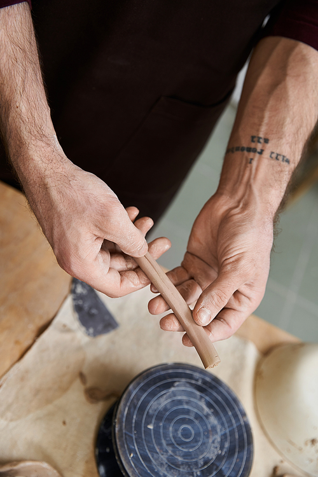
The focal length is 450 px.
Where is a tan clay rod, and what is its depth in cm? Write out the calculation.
Pixel: (179, 310)
Opposite edges: (144, 257), (216, 365)
Size in the image = sqrt((216 - 144)**2 + (365 - 257)**2) = 130 px
Actual size ~ 13.5 cm
Distance from the camera = focal length * actual size / size in the image = 450 * 13.5 / 130 = 46.7 cm
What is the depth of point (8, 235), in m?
0.627
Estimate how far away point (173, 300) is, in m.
0.472
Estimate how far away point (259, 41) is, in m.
0.586
